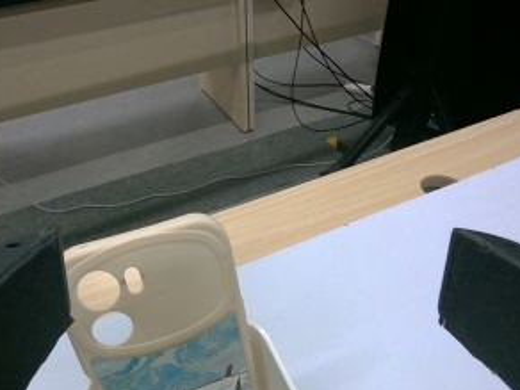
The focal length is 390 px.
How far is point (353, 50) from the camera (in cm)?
241.5
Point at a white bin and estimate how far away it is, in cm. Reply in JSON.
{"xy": [282, 385], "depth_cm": 19.4}
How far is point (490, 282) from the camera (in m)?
0.077
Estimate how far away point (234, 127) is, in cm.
187.6
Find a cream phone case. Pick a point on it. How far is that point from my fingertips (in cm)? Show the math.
Where the fingertips would meet: at (254, 240), depth ≈ 11.4 cm
Cream phone case: at (157, 312), depth ≈ 18.0 cm
Ahead = object depth − fingertip depth = 18.0 − 11.4 = 6.6 cm
Right of the fingertips ≈ -3.9 cm
Down from the fingertips ≈ 3.8 cm
Total distance = √(ahead² + right² + down²) = √(6.6² + (-3.9)² + 3.8²) = 8.6 cm
